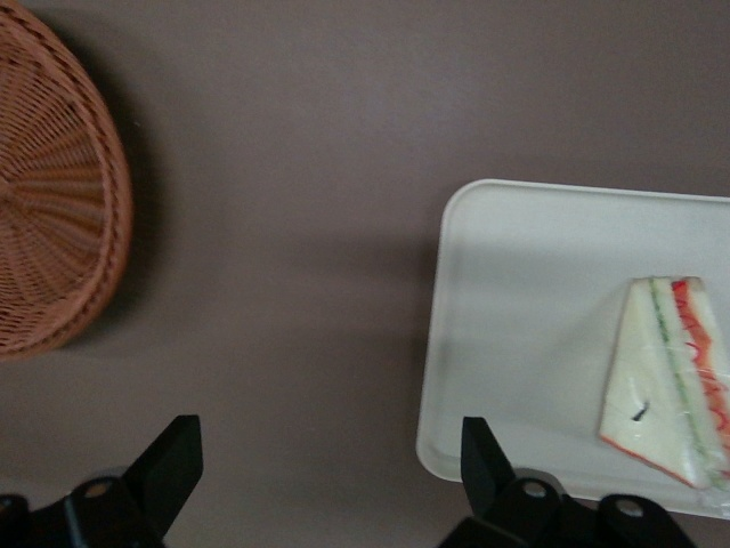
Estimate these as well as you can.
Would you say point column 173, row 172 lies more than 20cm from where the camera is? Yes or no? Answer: yes
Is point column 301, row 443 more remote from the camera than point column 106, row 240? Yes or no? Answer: yes
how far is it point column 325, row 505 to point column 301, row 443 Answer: 7.1cm
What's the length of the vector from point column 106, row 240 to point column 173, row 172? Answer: 7.8cm
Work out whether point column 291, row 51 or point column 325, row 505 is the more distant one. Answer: point column 325, row 505
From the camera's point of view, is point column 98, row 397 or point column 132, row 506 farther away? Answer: point column 98, row 397
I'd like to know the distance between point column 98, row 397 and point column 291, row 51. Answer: 37.3cm
